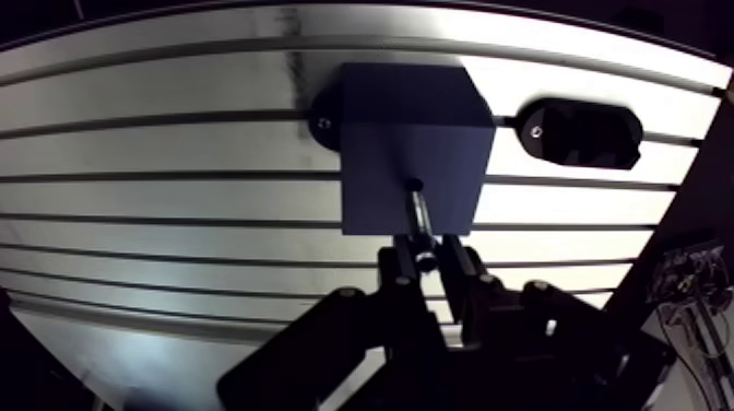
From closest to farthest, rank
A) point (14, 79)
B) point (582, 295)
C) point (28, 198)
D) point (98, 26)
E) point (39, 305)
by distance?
point (98, 26) < point (14, 79) < point (28, 198) < point (582, 295) < point (39, 305)

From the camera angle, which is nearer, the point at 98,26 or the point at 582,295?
the point at 98,26

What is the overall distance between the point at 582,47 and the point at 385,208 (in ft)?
0.537

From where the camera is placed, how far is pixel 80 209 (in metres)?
0.326

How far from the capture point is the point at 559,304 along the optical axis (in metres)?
0.119

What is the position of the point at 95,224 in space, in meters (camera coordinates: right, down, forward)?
(-0.239, 0.014, 0.340)

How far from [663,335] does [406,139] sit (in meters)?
2.597

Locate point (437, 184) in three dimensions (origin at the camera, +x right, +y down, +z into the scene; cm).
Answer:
(4.4, -1.3, 21.2)

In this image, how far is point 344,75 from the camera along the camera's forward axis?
8.87 inches

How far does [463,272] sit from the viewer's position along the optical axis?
0.144 m

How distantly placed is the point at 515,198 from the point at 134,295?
1.313 feet

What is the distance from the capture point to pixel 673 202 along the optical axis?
154.1 cm

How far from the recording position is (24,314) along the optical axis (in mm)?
454

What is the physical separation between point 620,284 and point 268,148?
231.7 centimetres

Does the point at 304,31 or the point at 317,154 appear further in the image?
the point at 317,154

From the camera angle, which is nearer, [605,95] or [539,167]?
[605,95]

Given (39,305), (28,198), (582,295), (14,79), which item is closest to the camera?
(14,79)

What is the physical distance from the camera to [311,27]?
0.733 feet

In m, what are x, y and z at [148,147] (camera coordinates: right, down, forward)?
(-0.150, -0.046, 0.282)

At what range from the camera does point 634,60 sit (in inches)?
8.74

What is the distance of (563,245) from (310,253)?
0.227 metres

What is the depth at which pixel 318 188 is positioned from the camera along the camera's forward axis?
308 mm
